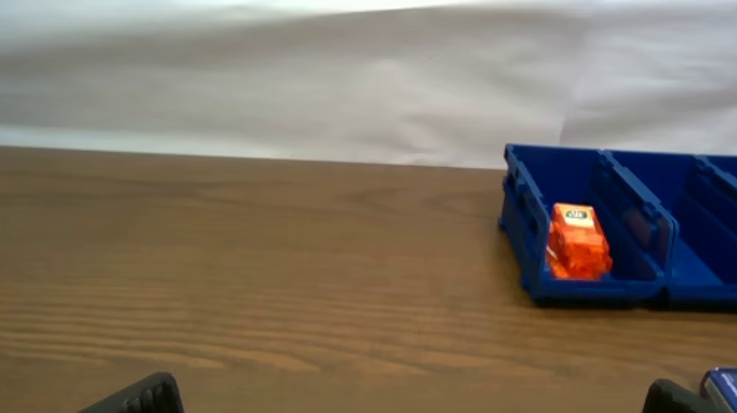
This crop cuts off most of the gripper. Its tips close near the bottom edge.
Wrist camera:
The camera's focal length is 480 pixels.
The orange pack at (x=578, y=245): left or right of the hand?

Right

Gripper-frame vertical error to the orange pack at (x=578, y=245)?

11.3 cm down

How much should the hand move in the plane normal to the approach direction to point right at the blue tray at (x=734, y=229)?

27.7 cm right, 11.4 cm down

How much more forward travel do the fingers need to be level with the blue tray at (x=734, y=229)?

32.8 cm

